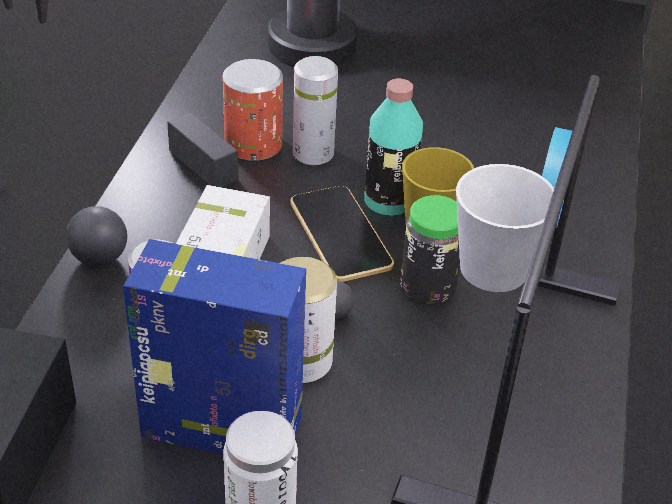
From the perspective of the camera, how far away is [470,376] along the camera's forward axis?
1145 mm

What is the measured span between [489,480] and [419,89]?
0.72 meters

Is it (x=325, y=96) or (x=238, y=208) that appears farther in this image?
(x=325, y=96)

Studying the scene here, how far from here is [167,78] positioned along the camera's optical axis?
2.81 meters

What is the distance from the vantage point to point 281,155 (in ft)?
4.65

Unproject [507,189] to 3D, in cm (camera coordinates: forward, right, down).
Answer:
(100.8, 15.8, -5.8)

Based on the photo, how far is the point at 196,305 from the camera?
0.93 meters

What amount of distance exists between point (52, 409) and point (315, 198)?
0.44m

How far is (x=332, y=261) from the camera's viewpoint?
1.26 metres

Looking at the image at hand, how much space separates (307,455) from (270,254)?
0.958 ft

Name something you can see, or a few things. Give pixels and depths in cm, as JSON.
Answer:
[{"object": "cup", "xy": [501, 203], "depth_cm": 101.7}, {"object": "can", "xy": [314, 110], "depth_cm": 134.2}, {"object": "phone", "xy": [341, 233], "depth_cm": 129.4}, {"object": "ball", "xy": [96, 236], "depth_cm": 120.2}]

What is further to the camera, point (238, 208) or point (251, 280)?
point (238, 208)

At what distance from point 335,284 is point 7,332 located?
311mm

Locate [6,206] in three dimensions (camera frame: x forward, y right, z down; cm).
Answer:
(240.5, -71.3, -9.9)

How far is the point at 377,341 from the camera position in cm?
117.7

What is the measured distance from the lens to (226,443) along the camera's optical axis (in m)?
0.92

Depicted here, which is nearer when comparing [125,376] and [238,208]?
[125,376]

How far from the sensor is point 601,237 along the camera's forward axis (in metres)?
1.32
